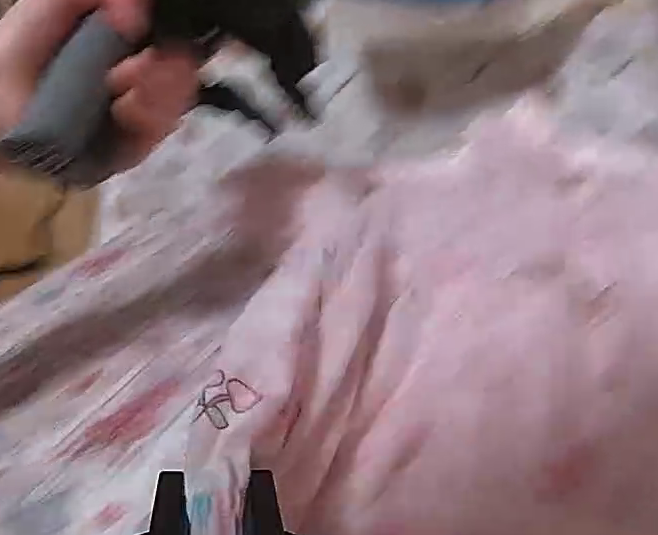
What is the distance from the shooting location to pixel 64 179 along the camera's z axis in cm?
21.2

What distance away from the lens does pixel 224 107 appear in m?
0.365

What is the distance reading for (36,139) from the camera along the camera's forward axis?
0.187 meters

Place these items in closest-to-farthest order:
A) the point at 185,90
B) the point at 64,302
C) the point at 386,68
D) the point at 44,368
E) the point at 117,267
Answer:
the point at 185,90, the point at 44,368, the point at 64,302, the point at 117,267, the point at 386,68

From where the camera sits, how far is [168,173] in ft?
2.273

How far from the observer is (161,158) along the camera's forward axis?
0.686 meters

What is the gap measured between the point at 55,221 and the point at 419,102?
0.787 metres

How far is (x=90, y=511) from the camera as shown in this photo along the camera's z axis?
178 mm

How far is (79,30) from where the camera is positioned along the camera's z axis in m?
0.216

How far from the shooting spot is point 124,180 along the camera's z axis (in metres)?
0.656

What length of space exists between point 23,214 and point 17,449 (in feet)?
3.313

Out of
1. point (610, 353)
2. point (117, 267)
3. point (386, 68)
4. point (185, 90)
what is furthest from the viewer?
point (386, 68)

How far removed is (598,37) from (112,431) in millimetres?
477

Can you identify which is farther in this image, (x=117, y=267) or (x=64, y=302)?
(x=117, y=267)

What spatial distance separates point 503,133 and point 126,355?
11.75 inches

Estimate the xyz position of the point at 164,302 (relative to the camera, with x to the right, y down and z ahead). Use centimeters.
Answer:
(-9.2, 1.9, 33.6)

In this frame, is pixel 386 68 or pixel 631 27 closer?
pixel 631 27

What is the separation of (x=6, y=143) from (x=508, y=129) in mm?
344

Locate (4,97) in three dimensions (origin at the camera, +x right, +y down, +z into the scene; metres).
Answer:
(-0.116, -0.066, 0.197)

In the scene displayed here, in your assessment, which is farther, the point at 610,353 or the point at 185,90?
the point at 185,90

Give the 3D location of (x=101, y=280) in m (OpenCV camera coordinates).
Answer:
(-0.153, 0.007, 0.394)

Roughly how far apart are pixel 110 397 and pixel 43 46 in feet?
0.486

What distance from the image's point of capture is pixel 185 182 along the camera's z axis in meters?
0.693
